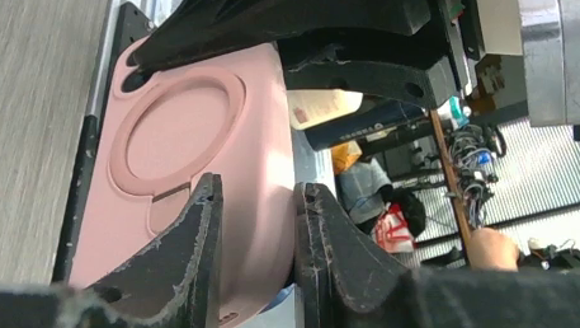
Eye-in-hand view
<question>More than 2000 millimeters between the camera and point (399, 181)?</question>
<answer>Yes.</answer>
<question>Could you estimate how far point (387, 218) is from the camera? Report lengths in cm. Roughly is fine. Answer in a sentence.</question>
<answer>Point (387, 218) appears at a camera distance of 405 centimeters.</answer>
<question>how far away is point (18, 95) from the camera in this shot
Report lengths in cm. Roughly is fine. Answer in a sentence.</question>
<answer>The camera is separated from point (18, 95) by 41 centimeters.</answer>
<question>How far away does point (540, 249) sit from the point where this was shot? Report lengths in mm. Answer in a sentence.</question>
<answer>Looking through the camera, point (540, 249) is about 1210 millimeters away.</answer>
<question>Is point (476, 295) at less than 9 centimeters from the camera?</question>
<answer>Yes.</answer>
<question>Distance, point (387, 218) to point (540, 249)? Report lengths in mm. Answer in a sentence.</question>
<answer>Measured in 3D, the distance from point (387, 218) to point (540, 249) is 2855 millimeters.</answer>
